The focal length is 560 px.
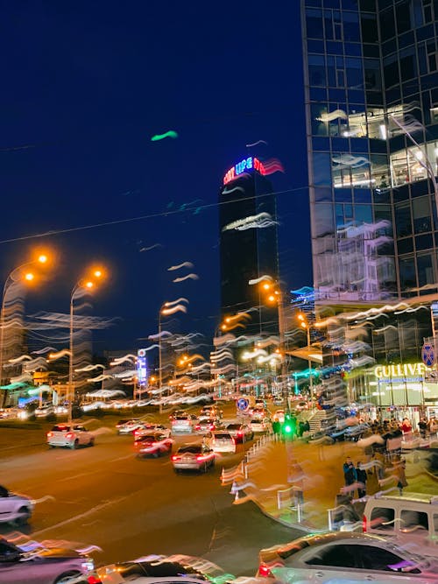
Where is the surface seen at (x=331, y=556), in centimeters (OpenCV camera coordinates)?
(158, 370, 780)

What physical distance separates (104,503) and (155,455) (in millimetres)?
11495

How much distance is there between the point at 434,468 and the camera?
22.1m

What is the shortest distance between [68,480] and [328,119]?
2725cm

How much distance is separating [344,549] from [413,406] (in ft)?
96.2

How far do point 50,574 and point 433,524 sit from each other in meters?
5.97

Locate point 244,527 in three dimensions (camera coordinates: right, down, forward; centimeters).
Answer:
(63, 573, 1354)

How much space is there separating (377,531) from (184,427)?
33.2 m

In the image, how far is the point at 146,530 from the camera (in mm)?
12883

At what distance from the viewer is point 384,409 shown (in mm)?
36688

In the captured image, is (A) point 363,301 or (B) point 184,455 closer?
(B) point 184,455

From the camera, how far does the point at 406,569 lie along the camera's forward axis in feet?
24.5

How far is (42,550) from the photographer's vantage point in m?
8.45

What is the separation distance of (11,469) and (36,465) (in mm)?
1437

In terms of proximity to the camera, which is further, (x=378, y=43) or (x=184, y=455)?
(x=378, y=43)

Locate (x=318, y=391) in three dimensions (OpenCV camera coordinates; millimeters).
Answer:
(11281, 11331, 63219)

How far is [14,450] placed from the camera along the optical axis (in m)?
32.1

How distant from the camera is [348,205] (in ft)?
117

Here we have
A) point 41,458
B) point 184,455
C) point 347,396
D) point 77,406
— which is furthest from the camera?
point 77,406

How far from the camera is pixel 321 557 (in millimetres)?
7809

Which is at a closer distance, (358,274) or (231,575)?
(231,575)

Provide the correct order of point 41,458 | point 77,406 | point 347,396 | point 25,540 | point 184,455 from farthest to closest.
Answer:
1. point 77,406
2. point 347,396
3. point 41,458
4. point 184,455
5. point 25,540

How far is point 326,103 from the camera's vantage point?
3638cm
